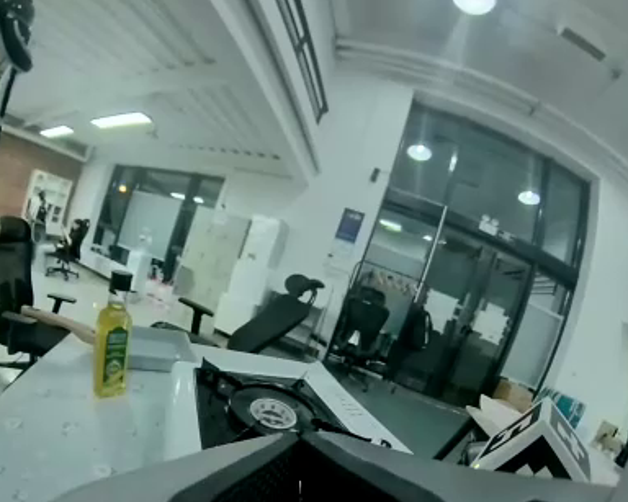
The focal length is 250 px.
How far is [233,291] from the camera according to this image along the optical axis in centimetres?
311.0

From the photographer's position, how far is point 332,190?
365.9 cm

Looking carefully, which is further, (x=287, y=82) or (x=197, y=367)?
(x=287, y=82)

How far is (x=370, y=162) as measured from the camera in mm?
3677

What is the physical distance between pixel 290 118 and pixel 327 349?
2.799m

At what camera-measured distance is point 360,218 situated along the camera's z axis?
139.09 inches

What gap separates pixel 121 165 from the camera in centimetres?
435.8

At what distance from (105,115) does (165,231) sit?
2.230 metres

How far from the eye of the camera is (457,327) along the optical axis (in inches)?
128.86

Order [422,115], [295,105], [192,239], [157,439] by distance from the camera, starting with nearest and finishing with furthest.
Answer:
[157,439]
[295,105]
[192,239]
[422,115]

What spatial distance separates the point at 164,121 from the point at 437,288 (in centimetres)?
465.8

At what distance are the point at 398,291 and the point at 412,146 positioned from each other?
2.338 meters

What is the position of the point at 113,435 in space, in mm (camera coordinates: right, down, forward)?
(-266, 229, 204)

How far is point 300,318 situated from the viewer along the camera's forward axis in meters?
1.159

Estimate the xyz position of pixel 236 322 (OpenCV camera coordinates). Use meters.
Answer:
(-1.011, 0.913, 3.012)

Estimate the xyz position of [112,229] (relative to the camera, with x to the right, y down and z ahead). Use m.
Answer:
(-3.976, -0.624, 4.150)

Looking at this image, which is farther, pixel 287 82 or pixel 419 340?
pixel 419 340

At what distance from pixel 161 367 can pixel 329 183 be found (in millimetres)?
3539

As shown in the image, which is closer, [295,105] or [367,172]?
[295,105]

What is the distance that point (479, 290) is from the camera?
131.39 inches

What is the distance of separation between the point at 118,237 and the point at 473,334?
21.190ft

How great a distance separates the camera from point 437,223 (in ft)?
11.755

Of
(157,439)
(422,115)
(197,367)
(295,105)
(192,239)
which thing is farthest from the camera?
(422,115)
